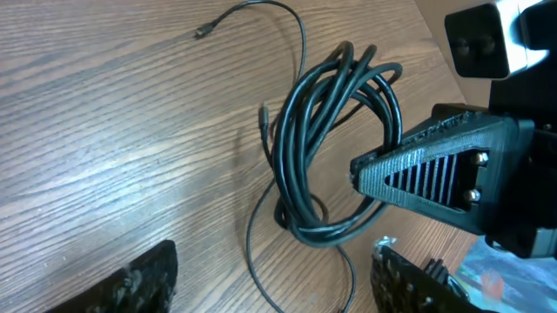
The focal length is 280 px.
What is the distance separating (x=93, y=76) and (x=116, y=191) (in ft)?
0.410

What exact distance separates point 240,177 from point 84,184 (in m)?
0.161

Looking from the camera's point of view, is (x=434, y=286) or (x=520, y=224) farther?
(x=520, y=224)

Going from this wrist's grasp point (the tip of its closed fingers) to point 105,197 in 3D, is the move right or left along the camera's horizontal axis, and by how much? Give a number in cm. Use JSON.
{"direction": "left", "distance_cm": 16.8}

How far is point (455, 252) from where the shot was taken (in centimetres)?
53.6

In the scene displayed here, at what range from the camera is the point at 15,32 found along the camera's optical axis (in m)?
0.270

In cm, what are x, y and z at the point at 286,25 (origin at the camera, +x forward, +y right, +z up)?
(45.7, 1.2, 21.3)

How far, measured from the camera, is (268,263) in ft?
1.123

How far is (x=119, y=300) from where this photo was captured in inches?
2.48

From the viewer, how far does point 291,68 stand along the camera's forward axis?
439 millimetres

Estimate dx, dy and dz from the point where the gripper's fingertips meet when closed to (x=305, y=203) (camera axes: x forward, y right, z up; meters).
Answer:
(0.037, 0.013, 0.012)

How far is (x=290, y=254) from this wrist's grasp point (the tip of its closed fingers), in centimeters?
28.0

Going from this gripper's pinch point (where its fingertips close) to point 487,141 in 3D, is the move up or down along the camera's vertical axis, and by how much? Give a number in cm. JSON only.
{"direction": "up", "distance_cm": 4.2}

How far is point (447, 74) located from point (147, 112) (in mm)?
703

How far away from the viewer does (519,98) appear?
0.161 meters

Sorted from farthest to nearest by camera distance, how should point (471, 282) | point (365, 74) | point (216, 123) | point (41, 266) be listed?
point (471, 282) → point (216, 123) → point (41, 266) → point (365, 74)

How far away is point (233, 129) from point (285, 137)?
0.246 metres

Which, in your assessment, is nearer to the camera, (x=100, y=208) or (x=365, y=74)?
(x=365, y=74)

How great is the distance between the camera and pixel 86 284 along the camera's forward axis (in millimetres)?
250

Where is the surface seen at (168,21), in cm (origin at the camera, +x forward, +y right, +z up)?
(35.4, -14.0, 17.1)

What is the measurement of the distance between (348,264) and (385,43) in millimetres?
452

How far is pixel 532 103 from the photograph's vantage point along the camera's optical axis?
154mm

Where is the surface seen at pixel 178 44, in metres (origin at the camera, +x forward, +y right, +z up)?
(0.352, -0.126, 0.141)

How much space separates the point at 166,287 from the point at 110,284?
0.028 m

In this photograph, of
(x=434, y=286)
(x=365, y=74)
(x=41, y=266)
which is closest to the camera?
(x=434, y=286)

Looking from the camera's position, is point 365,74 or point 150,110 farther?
point 150,110

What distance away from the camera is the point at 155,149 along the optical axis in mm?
308
